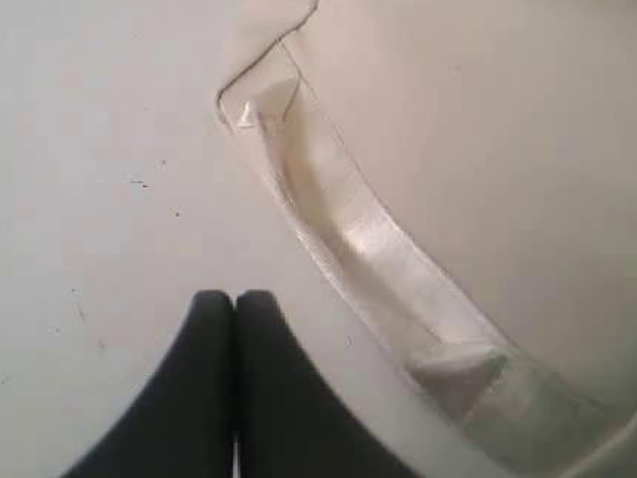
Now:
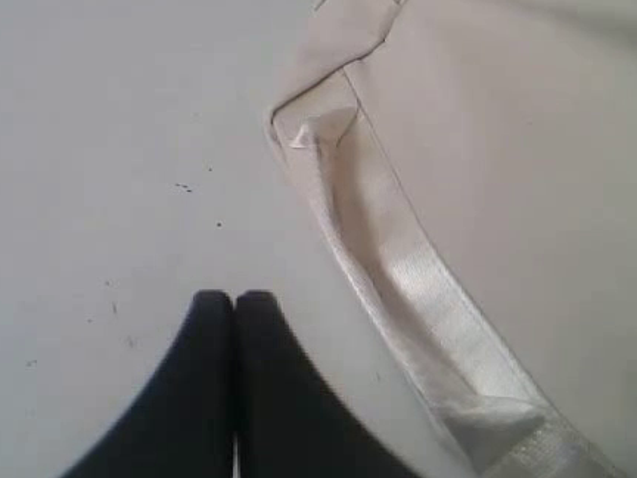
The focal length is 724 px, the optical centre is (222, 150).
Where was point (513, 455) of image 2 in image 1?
[483, 397]
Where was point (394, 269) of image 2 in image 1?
[349, 232]
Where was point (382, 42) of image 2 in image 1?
[315, 8]
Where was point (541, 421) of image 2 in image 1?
[504, 359]
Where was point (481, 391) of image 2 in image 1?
[444, 339]
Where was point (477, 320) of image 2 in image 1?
[432, 271]
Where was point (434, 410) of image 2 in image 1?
[403, 366]
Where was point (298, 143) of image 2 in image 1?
[245, 122]
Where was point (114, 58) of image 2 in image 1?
[55, 63]
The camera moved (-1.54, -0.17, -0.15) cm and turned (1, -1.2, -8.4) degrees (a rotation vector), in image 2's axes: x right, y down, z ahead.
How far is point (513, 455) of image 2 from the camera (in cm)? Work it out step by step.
Same point in image 1: (483, 397)
Lens distortion: small
Without the rotation = (483, 397) rotated by (-1, 1.2, 8.4) degrees = (461, 450)
Parallax in x = 461 − 513 = -52 px
Pixels from centre = 461 − 222 = 239 px
Depth = (focal length × move right − pixels from centre × move ahead) ÷ parallax = (724 × (-1.54) − 239 × (-0.15)) ÷ (-52) = (-1114.96 − (-35.85)) ÷ (-52) = -1079.11 ÷ (-52) = 20.8 cm
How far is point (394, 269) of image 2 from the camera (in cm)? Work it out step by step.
Same point in image 1: (349, 232)
Lens distortion: small
Without the rotation = (349, 232) rotated by (-1, 1.2, 8.4) degrees = (351, 264)
Parallax in x = 351 − 394 = -43 px
Pixels from centre = 351 − 222 = 129 px
Depth = (focal length × move right − pixels from centre × move ahead) ÷ parallax = (724 × (-1.54) − 129 × (-0.15)) ÷ (-43) = (-1114.96 − (-19.35)) ÷ (-43) = -1095.61 ÷ (-43) = 25.5 cm
